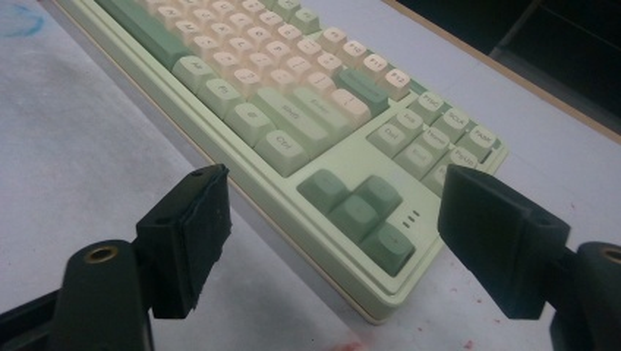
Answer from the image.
- depth from camera for the spot at pixel (267, 126)
(a) 77 mm
(b) 37 mm
(c) 160 mm
- (c)
- which one is more distant the spot at pixel (350, 117) or the spot at pixel (349, 287)
(a) the spot at pixel (350, 117)
(b) the spot at pixel (349, 287)
- (a)
- Find the distance between the green arrow keys at pixel (359, 209) and the camera.
(a) 141 mm
(b) 287 mm
- (a)
- Which is the closer of the two, the spot at pixel (284, 246) or the spot at pixel (614, 165)?
(a) the spot at pixel (284, 246)
(b) the spot at pixel (614, 165)
- (a)
